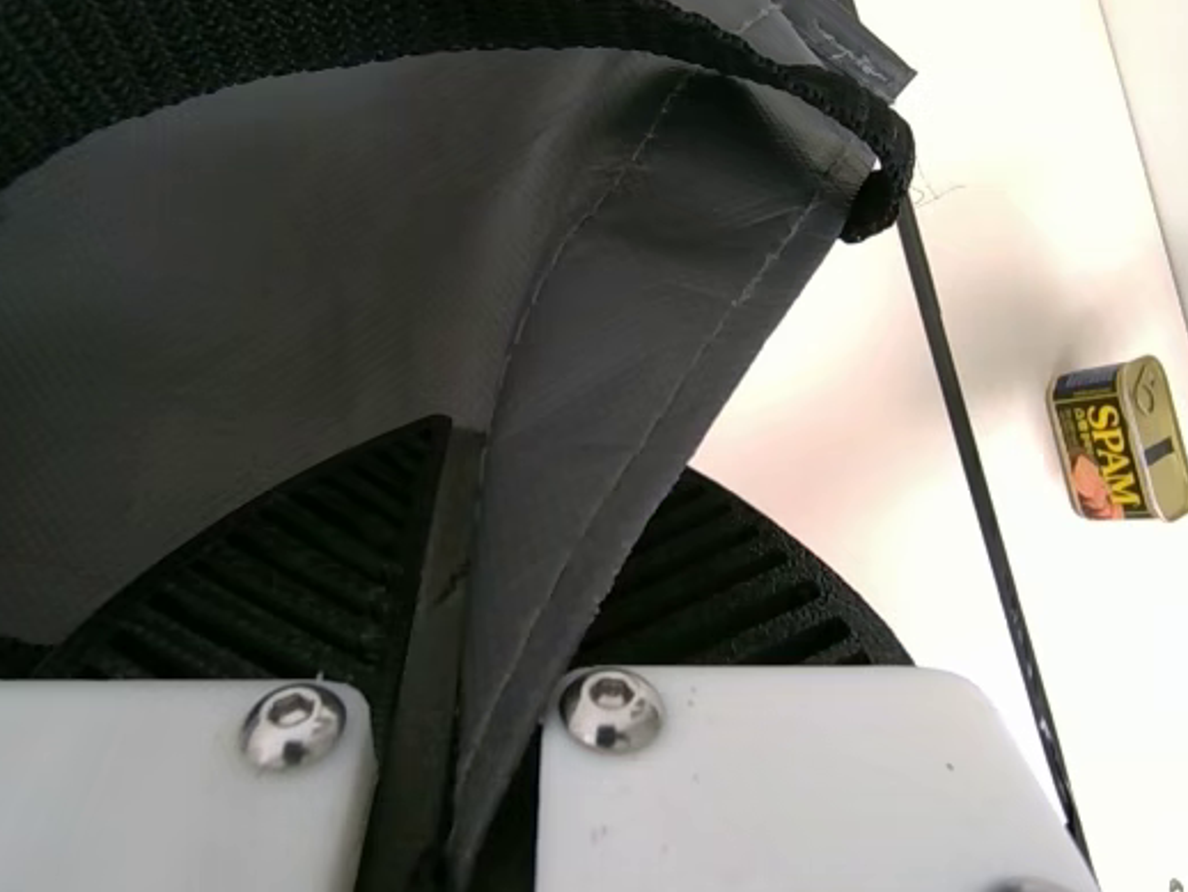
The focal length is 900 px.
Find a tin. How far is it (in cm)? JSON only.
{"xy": [1124, 459], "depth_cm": 52.6}
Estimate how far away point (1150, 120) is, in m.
0.659
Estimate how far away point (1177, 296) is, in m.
0.665
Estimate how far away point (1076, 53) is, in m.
0.639
